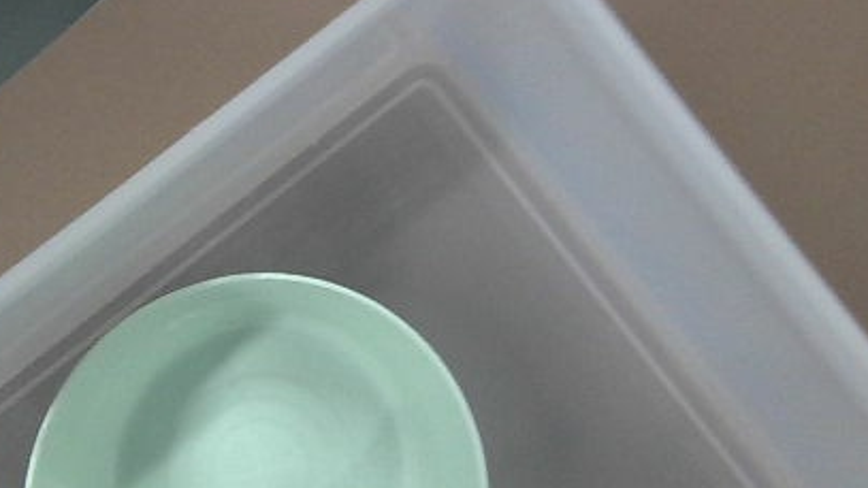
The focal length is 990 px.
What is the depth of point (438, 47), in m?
0.32
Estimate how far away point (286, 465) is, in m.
0.30
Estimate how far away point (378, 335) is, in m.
0.29
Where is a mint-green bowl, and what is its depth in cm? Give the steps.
Location: (259, 459)
Endpoints: (33, 458), (483, 458)
Size in pixels = 483 - 33 = 450 px
Actual size ≈ 12.4 cm
Distance = focal length · actual size / size in pixels = 990 · 12.4 / 450 = 27.3 cm
